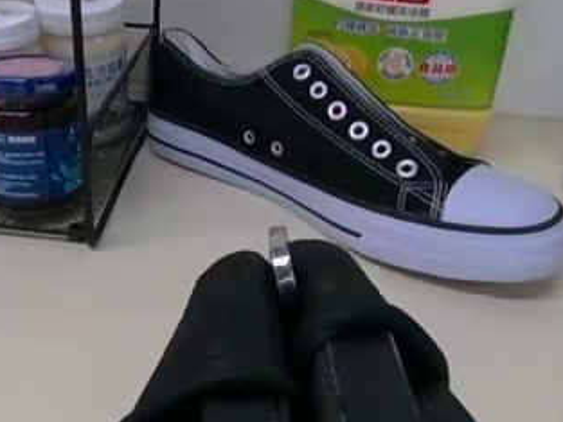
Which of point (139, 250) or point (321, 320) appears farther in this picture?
point (139, 250)

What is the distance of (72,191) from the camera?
393 mm

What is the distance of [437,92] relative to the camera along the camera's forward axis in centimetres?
47.2

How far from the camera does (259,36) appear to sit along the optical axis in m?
0.560

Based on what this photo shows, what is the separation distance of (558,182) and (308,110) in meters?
0.191

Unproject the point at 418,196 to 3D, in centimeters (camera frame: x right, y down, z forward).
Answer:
(6.9, -0.7, 37.3)

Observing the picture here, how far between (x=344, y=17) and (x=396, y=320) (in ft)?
1.328

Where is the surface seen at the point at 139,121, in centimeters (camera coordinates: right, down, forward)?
(-10.1, -6.4, 49.6)

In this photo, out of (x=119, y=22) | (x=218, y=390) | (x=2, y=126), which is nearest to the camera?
(x=218, y=390)

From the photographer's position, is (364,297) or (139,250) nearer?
(364,297)

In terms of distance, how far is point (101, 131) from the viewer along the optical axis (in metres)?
0.463

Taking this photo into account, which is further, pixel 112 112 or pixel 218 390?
pixel 112 112

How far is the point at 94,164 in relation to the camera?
0.450 meters

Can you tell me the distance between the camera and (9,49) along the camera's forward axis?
0.392 metres

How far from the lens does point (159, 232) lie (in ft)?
1.307

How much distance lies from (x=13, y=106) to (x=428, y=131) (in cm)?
26.8

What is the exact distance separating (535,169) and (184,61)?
249 mm

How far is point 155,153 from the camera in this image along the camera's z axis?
480mm

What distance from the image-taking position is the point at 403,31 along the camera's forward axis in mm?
454

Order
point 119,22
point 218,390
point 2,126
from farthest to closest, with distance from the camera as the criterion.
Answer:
point 119,22, point 2,126, point 218,390

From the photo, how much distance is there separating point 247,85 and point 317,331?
0.370 metres

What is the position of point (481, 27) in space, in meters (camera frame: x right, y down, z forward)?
(0.121, -0.113, 0.452)
